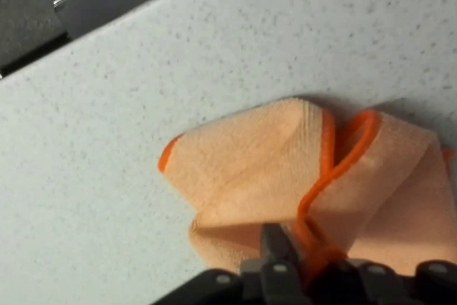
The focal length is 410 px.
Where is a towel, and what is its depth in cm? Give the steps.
Location: (261, 161)
Endpoints: (168, 181), (450, 189)
Apparent span = √((450 − 168)² + (189 − 181)²) = 282 px
Real span ≈ 15.9 cm
Depth = focal length × real span ÷ apparent span = 410 × 15.9 ÷ 282 = 23.1 cm
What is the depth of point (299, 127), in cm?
20.8
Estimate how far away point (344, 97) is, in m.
0.21
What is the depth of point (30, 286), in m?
0.47
